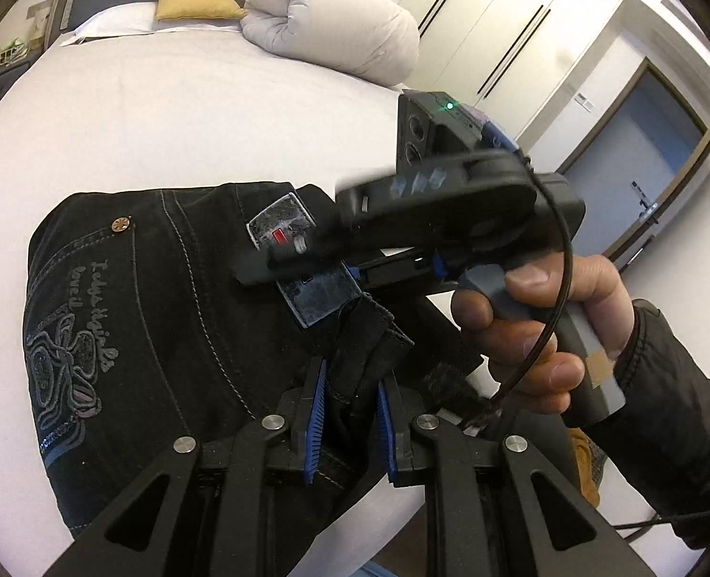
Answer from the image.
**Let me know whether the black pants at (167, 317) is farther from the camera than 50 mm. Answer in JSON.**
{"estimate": true}

